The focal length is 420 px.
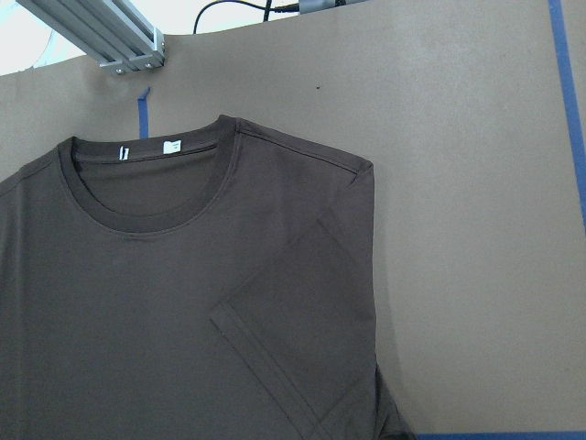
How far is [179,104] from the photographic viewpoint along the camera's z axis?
43.3 centimetres

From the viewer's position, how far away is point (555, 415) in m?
0.335

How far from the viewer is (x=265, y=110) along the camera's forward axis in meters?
0.415

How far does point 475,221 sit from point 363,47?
19.2 cm

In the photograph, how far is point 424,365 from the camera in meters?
0.358

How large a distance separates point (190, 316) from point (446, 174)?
269mm

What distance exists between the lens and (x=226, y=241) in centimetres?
40.6

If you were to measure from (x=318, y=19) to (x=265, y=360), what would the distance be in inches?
12.93

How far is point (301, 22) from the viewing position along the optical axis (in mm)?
417

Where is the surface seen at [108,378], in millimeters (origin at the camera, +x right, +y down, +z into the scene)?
(-181, 155, 411)

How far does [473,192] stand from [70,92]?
0.427 meters

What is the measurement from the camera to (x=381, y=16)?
403 mm

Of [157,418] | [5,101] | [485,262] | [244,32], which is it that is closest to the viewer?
[485,262]

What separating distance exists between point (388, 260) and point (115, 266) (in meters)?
0.268

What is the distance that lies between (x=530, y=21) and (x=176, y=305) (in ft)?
1.365

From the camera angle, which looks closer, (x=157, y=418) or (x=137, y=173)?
(x=157, y=418)

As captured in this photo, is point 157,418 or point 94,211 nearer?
point 157,418

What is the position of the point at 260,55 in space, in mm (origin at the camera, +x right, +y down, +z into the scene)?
(-34, -163, 422)

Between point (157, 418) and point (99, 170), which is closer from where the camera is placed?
point (157, 418)

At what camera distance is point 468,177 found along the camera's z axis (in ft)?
1.215

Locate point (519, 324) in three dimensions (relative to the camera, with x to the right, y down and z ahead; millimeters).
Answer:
(185, 87, 348)

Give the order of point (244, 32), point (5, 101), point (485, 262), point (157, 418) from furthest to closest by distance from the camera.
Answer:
point (5, 101)
point (244, 32)
point (157, 418)
point (485, 262)

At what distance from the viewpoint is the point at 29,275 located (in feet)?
1.457
